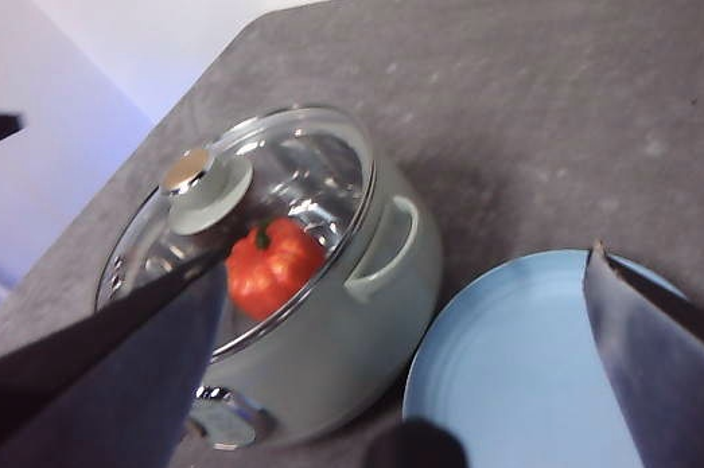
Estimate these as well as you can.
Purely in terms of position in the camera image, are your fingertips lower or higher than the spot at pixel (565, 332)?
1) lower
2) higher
2
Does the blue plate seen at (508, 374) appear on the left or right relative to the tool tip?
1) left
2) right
2
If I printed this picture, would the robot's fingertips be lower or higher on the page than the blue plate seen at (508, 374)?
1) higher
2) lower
1
